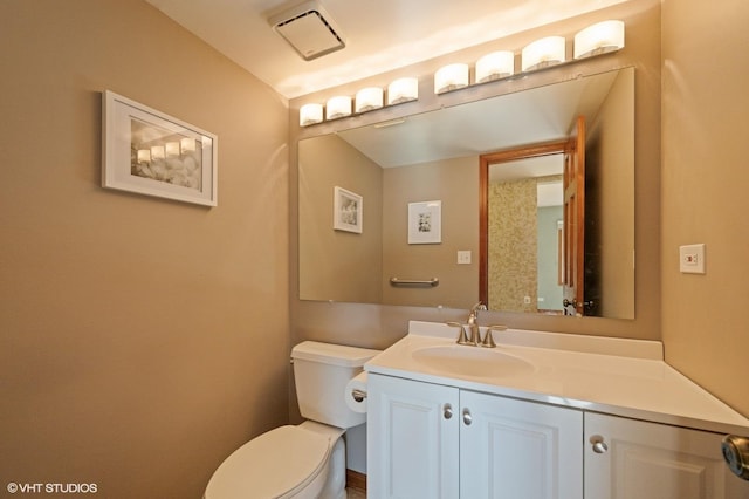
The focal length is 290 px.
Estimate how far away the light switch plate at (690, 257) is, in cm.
90.8
